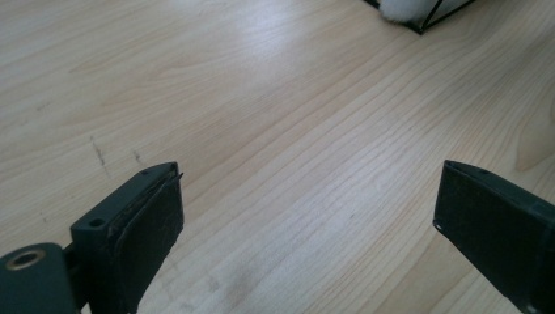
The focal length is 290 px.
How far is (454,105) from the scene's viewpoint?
0.21 metres

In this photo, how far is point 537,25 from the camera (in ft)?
0.83

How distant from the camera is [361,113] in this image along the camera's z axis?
0.681ft

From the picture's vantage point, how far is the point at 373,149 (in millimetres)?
191

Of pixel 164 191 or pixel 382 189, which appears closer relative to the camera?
pixel 164 191

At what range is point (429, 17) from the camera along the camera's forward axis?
245mm

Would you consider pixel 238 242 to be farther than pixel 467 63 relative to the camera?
No

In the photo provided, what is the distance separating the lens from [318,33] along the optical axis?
0.841 feet

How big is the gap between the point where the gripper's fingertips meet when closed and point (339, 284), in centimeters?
7.2

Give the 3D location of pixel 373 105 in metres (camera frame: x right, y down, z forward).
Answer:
(0.071, -0.039, 0.211)

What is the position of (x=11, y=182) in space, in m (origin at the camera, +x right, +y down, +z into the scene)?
(-0.175, 0.017, 0.185)

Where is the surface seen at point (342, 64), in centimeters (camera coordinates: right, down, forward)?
(5.3, -7.7, 23.5)

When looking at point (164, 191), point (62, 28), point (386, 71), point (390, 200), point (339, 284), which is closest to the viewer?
point (164, 191)

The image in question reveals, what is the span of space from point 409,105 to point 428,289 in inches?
4.99

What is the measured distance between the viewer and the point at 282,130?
20.1 cm

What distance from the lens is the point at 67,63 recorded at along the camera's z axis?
0.24 m

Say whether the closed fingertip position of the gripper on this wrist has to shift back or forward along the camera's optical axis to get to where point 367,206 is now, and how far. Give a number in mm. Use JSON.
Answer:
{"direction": "forward", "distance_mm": 56}

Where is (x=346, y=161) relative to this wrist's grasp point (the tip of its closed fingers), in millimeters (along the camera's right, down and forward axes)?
(35, -5, 73)

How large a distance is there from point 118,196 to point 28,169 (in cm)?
17.5

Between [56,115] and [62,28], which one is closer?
[56,115]

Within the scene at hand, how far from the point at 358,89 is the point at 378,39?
0.07 meters

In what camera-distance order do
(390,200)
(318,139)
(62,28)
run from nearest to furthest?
(390,200)
(318,139)
(62,28)

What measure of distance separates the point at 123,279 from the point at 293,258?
105 millimetres

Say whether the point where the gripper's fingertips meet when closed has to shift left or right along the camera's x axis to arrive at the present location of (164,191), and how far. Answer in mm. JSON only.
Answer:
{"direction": "left", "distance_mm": 42}

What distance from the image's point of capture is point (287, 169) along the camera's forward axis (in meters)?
0.18

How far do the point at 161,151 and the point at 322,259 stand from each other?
0.416ft

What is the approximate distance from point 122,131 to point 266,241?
133 mm
